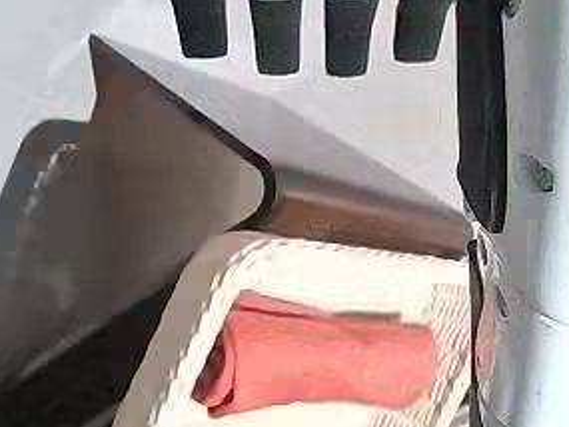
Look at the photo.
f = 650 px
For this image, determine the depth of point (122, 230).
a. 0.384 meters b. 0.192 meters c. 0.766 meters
c
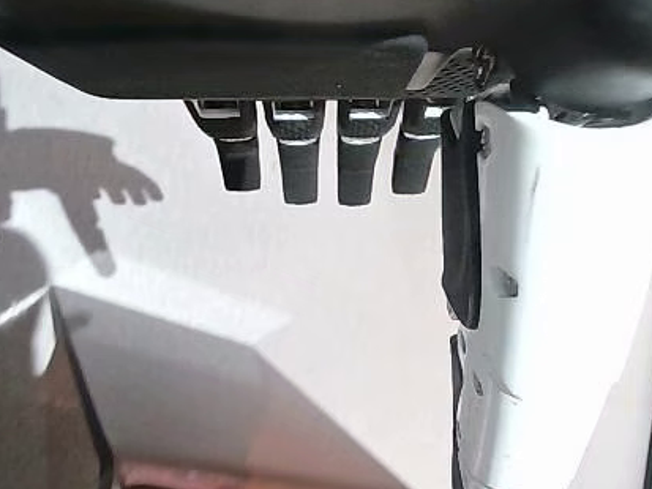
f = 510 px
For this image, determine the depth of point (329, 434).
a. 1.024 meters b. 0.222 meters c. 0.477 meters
c
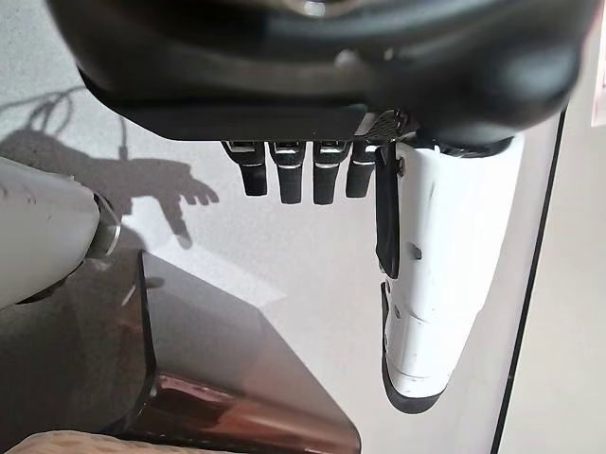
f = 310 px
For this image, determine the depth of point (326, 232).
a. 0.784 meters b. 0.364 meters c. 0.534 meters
a
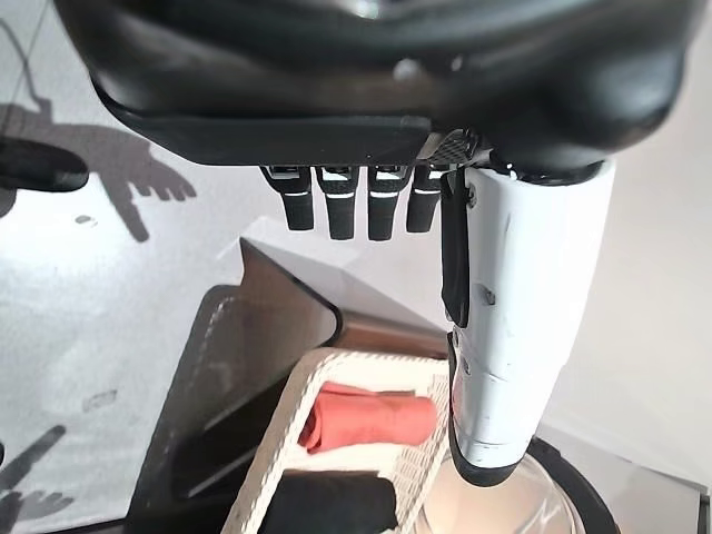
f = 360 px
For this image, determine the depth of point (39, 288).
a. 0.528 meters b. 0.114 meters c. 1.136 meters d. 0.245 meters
a
